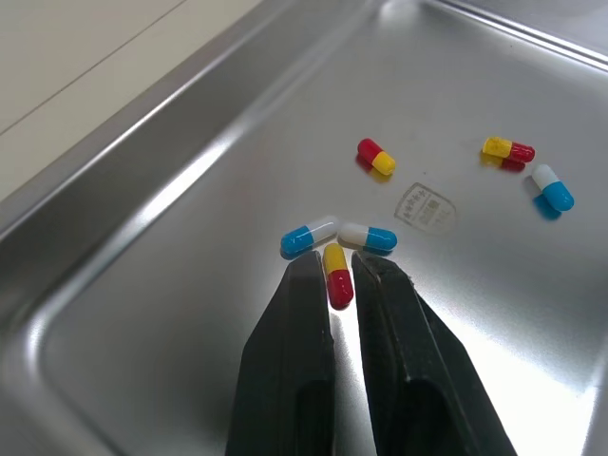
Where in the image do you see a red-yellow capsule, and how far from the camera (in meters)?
(335, 274), 0.125 meters

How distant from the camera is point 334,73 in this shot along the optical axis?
0.181m

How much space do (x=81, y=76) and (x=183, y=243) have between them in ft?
0.467

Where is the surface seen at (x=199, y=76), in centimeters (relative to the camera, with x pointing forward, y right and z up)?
(16.3, -4.7, 6.5)

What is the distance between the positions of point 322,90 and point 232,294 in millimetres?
104

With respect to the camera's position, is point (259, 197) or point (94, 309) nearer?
point (94, 309)

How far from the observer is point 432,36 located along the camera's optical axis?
201mm

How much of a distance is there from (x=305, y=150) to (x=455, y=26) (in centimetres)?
12.7

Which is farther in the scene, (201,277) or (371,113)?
(371,113)

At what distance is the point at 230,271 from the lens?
0.428 feet

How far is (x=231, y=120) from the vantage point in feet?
0.534

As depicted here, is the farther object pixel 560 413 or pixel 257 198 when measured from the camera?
pixel 257 198

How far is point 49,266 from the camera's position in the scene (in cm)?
12.6

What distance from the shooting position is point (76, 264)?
0.128 m

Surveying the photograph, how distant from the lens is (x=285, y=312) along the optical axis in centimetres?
7.1

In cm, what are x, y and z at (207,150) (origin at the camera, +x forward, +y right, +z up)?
(15.5, -4.1, 3.1)

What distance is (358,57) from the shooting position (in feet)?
0.618
